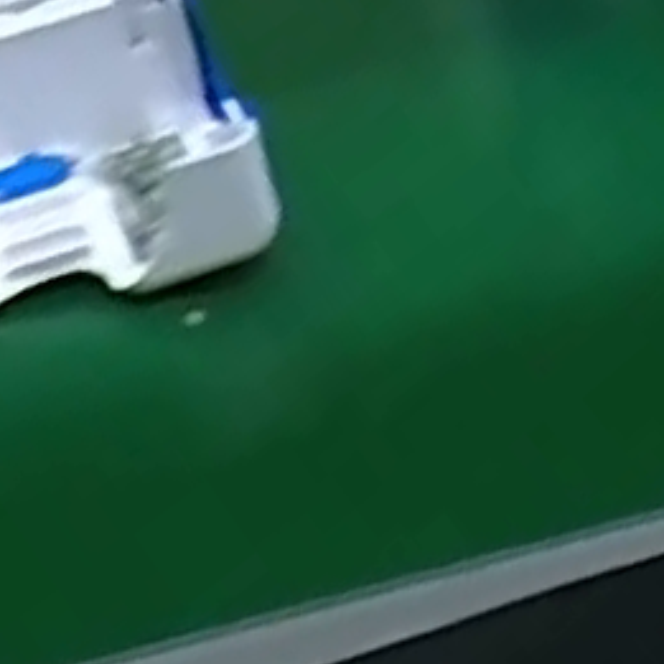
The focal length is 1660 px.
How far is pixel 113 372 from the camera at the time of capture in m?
0.564

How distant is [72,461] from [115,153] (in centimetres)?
11.1

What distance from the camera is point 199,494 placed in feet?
1.914

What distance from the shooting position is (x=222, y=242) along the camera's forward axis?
0.548 meters

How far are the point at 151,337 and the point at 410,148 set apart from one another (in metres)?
0.598

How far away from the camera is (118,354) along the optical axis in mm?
563

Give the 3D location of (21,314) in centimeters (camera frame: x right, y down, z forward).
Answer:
(-10.2, -0.6, 55.6)

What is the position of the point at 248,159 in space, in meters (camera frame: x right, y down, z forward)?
(-0.027, -0.056, 0.537)

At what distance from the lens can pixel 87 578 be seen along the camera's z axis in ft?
1.909

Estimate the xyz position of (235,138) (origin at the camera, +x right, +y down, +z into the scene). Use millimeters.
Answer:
(-31, -62, 534)

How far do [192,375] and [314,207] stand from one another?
23.28 inches

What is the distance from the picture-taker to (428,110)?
1.121m

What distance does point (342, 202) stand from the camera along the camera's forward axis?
1.152 m

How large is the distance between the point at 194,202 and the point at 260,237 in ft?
0.080

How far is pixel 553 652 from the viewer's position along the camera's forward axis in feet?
2.105

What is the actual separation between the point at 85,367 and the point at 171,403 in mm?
32

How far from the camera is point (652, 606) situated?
0.632 meters

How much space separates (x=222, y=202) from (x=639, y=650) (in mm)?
243
